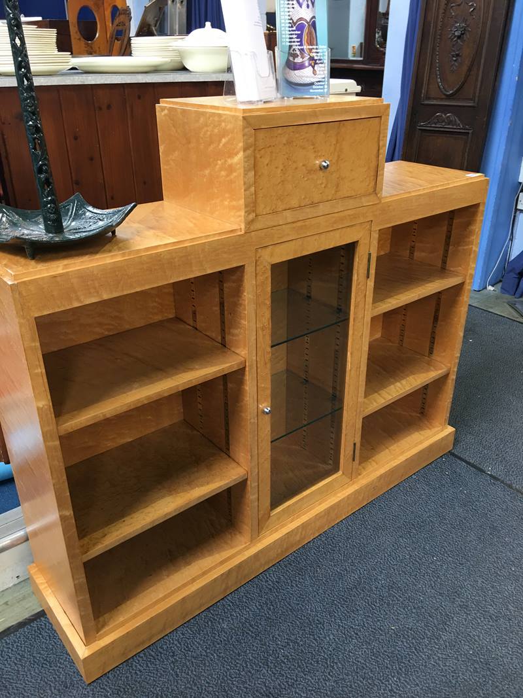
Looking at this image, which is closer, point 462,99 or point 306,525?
point 306,525

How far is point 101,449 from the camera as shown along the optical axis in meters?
1.54

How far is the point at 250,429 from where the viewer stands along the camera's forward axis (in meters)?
1.40

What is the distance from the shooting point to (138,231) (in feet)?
3.84

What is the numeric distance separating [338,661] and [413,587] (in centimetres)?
32

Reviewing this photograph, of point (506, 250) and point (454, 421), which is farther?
point (506, 250)

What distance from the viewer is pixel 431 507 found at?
6.04ft

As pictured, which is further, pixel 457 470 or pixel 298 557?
pixel 457 470

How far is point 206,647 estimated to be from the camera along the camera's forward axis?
1398 millimetres

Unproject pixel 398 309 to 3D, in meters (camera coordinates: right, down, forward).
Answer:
(0.50, -0.14, 2.01)

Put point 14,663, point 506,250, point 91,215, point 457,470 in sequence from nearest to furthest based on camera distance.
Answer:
point 91,215
point 14,663
point 457,470
point 506,250

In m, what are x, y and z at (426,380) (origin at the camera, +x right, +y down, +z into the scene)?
(0.56, 0.11, 1.88)

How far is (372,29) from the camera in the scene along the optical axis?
14.6 ft

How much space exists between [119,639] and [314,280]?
1.02 metres

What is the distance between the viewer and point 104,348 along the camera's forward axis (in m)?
1.37

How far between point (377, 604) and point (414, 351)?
2.94ft

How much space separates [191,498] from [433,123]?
2841 mm

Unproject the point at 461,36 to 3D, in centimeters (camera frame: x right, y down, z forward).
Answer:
(109, -169, 301)

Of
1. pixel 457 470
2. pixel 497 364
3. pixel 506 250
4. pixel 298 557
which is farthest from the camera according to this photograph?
pixel 506 250

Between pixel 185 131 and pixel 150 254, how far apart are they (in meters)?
0.37

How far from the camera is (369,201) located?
55.4 inches

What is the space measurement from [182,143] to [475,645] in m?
1.43

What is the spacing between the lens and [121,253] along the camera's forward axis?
3.43 feet
